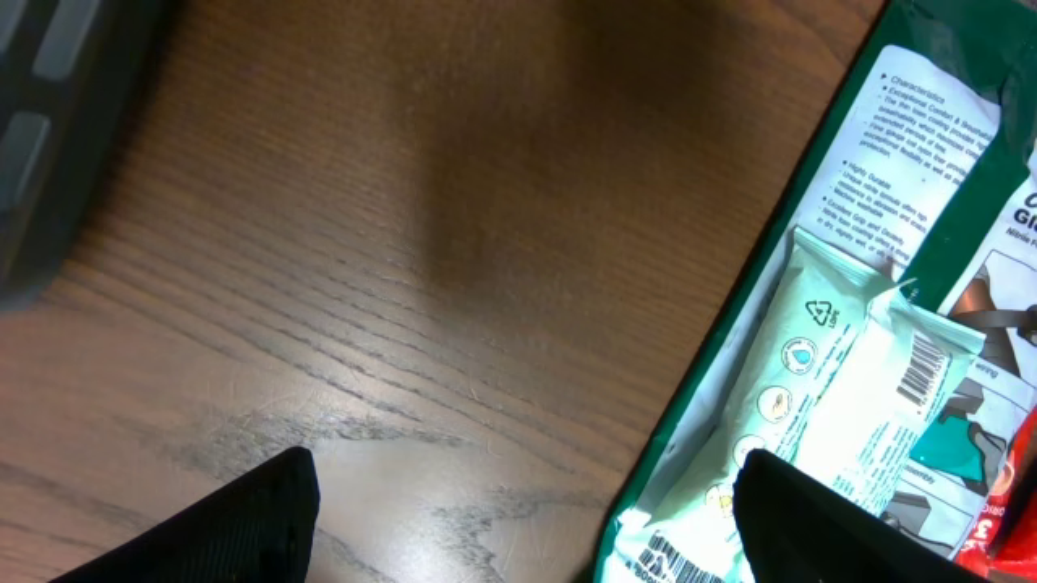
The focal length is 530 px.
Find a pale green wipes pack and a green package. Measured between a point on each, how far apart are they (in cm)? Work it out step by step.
Pale green wipes pack: at (859, 361), depth ≈ 18.4 cm
Green package: at (913, 187), depth ≈ 19.5 cm
Difference in the image plane ≈ 7.0 cm
Depth difference = 19.5 - 18.4 = 1.1 cm
Straight-line distance = √(difference in the image plane² + depth difference²) = √(7.0² + 1.1²) = 7.1 cm
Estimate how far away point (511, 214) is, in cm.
19.6
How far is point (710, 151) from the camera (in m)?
0.201
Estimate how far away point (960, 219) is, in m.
0.197
